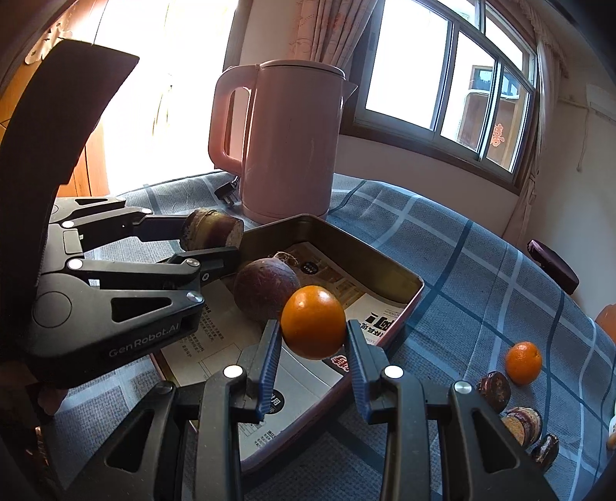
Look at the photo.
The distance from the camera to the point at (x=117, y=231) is 113 millimetres.
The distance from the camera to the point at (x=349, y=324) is 114 millimetres.
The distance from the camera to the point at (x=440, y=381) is 159 millimetres.
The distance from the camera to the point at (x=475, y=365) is 173 millimetres.
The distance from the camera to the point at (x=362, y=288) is 239 millimetres.
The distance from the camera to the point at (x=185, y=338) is 157 millimetres.
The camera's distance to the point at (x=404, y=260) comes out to 305 millimetres.
